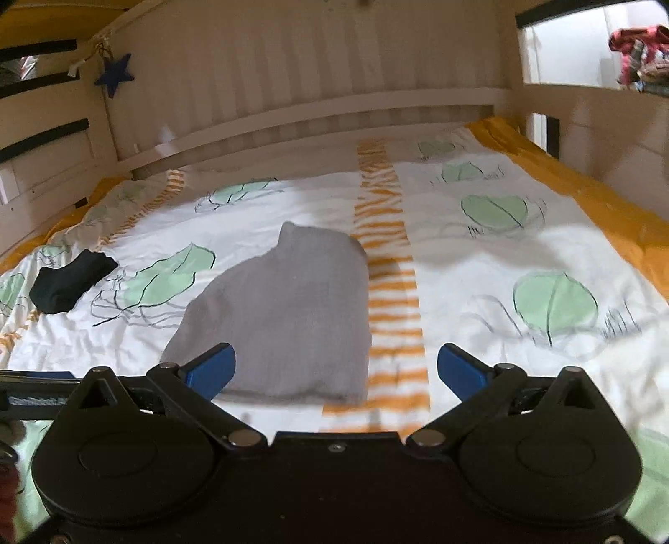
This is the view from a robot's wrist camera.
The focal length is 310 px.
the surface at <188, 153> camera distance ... 121.2 centimetres
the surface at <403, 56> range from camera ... 95.3 centimetres
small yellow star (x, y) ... Not in frame
